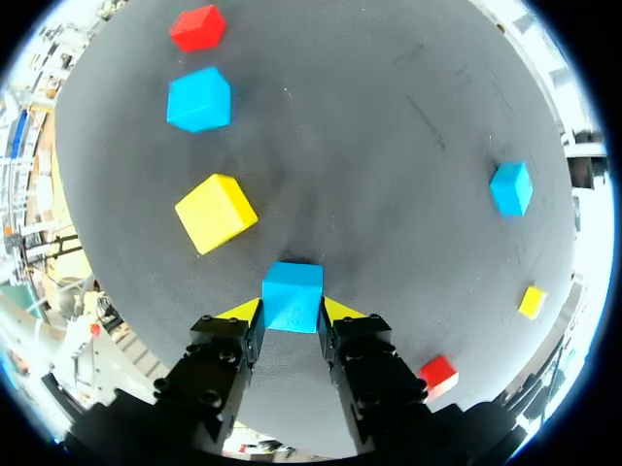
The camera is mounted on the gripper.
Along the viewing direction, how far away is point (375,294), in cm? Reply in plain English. Measured from the camera, point (375,294) is 12.8cm away.
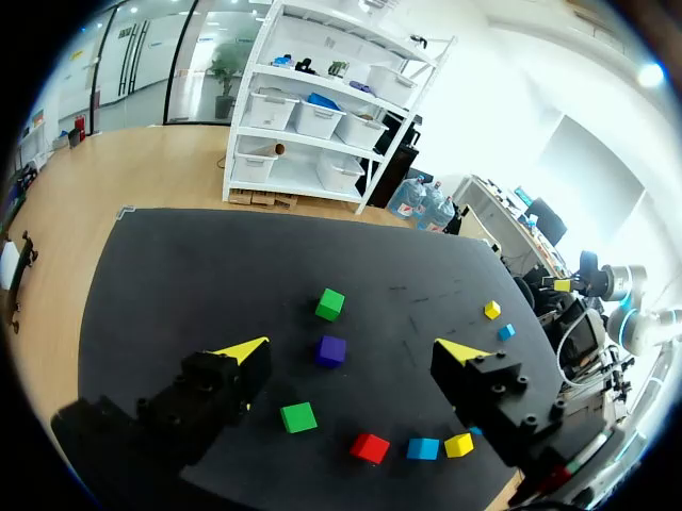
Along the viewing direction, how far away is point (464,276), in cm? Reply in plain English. Measured from the camera, point (464,276) is 56.2cm away.
